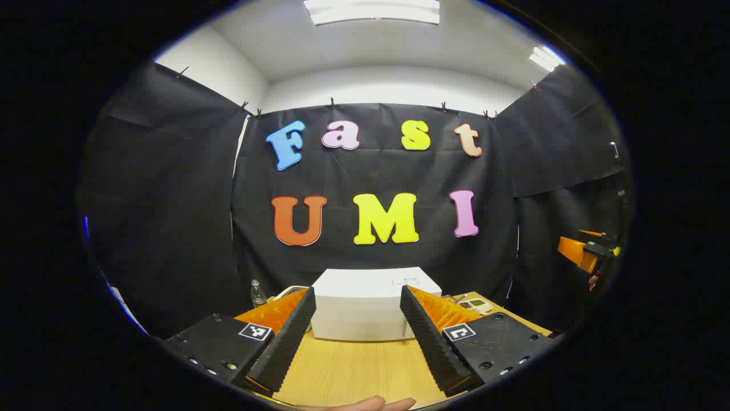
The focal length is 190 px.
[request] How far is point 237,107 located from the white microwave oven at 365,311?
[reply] About 141 centimetres
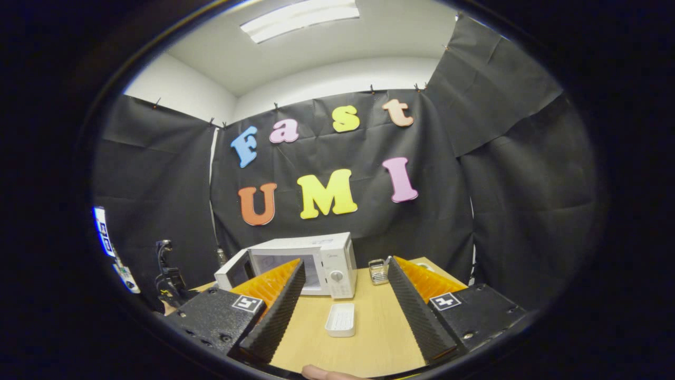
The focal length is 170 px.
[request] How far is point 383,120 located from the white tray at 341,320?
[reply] About 124 centimetres
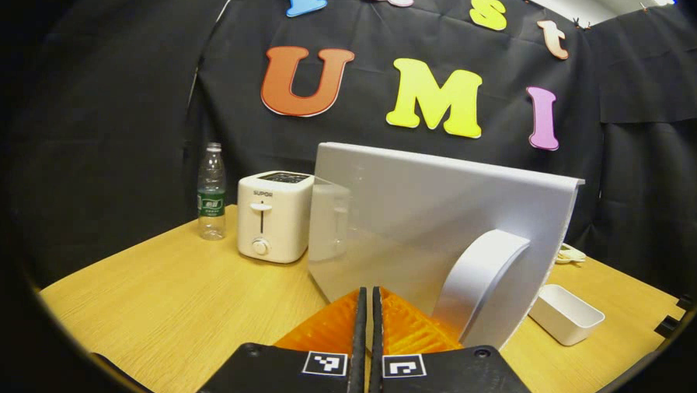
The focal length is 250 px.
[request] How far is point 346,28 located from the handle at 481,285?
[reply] About 96 centimetres
